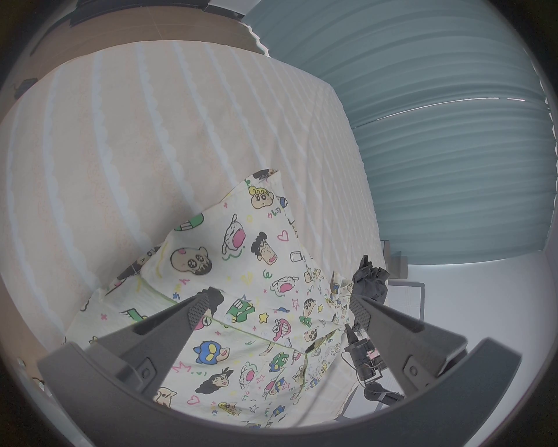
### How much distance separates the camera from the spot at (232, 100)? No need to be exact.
Approx. 236 mm.

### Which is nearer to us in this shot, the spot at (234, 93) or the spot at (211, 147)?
The spot at (211, 147).

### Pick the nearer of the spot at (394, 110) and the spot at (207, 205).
The spot at (207, 205).

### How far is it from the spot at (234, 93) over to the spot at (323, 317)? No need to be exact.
Approx. 581 mm.

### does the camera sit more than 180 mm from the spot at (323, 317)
Yes.

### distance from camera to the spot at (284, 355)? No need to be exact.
Approx. 264 mm.

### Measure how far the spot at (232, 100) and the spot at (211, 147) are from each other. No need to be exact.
Approx. 126 mm.

